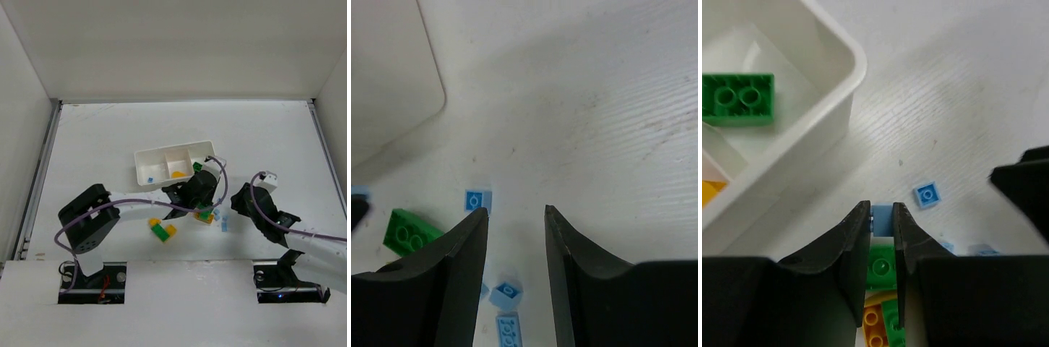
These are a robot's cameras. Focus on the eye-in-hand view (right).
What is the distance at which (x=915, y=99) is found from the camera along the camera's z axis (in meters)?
0.229

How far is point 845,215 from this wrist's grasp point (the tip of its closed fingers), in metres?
0.076

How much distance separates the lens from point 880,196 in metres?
0.220

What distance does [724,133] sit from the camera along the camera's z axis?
217 mm

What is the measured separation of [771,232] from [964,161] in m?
0.159

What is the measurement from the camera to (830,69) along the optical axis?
0.172 meters

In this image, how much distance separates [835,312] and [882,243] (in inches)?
5.91

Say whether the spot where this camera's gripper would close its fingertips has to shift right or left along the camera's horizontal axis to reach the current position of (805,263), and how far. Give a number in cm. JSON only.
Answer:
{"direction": "left", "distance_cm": 2.3}

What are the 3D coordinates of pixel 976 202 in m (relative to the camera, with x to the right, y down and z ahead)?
(0.081, 0.023, 0.221)

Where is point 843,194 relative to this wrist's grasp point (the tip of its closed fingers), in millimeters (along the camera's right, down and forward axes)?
(-30, -2, 70)

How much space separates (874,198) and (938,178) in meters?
0.052

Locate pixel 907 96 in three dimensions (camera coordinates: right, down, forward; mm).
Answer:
(26, -62, 229)

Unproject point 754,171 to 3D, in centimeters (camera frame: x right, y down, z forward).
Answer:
(-5.2, -0.1, 12.6)

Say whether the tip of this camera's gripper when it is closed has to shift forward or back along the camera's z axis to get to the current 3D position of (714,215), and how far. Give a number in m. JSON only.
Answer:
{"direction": "back", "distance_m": 0.025}

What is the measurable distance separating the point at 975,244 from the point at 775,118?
0.601 ft

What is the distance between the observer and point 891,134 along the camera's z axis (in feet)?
0.739

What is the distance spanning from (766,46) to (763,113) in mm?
61

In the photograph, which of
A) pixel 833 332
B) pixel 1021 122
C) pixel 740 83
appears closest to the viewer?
pixel 833 332

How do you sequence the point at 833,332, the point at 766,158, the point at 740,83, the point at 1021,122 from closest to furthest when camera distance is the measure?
the point at 833,332
the point at 766,158
the point at 740,83
the point at 1021,122

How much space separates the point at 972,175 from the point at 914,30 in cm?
13.0

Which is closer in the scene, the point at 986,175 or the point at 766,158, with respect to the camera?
the point at 766,158

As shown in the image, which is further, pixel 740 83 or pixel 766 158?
pixel 740 83

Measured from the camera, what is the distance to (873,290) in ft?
0.669

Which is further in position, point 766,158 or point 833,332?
point 766,158

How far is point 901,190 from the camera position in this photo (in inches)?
8.69

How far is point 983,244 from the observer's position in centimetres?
21.7

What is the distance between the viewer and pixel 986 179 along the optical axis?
0.223m
